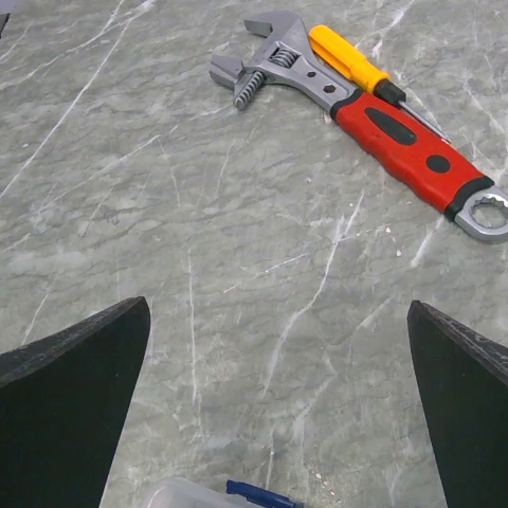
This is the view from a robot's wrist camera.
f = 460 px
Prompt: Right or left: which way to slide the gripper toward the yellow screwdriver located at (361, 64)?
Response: Should be right.

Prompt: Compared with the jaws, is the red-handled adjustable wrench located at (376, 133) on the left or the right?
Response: Confirmed: right.

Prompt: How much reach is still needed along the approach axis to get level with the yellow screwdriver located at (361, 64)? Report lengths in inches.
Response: 8.6 in.

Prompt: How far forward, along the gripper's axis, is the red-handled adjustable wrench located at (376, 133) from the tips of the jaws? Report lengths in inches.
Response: About 6.0 in along the axis.

